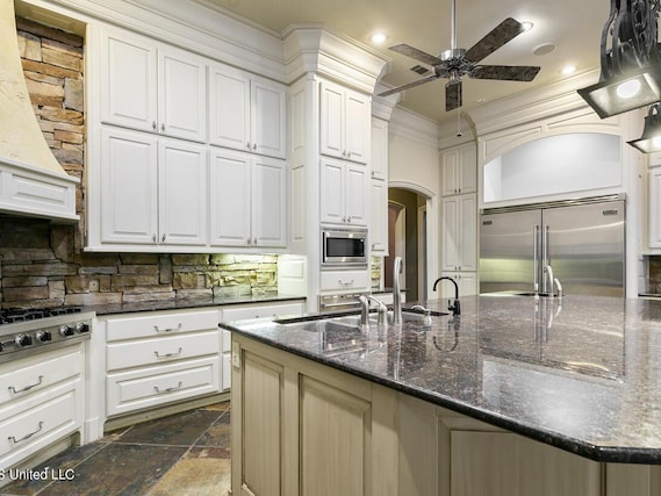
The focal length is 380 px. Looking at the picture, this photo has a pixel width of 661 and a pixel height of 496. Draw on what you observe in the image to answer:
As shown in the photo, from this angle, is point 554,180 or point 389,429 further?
point 554,180

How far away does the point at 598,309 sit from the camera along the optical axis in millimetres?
2301

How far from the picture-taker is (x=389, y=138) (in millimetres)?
5336

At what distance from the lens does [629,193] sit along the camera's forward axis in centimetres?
389

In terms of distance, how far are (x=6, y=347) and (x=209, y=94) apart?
2406 mm

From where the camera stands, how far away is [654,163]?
12.9 ft

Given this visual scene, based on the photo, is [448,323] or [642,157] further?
[642,157]

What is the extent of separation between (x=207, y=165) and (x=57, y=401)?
6.69ft

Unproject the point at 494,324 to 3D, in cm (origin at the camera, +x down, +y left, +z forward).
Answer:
(37, -79, 179)

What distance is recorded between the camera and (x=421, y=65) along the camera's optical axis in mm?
4125

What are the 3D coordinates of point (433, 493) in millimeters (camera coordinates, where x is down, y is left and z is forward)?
(643, -272, 978)

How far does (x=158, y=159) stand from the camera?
3149mm

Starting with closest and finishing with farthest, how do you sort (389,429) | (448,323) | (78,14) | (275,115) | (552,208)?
1. (389,429)
2. (448,323)
3. (78,14)
4. (275,115)
5. (552,208)

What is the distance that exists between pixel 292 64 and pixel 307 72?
24 cm

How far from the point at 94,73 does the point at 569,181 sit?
17.2 feet

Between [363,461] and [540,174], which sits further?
[540,174]

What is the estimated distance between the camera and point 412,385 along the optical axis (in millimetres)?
943

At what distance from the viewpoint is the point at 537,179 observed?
505 centimetres

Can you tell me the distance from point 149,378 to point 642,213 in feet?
16.5

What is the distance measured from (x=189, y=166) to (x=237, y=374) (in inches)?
84.8

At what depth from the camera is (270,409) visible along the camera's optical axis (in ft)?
5.05

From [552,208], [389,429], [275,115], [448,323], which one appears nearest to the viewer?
[389,429]

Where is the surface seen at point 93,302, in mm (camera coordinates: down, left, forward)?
(435, 1882, 3087)
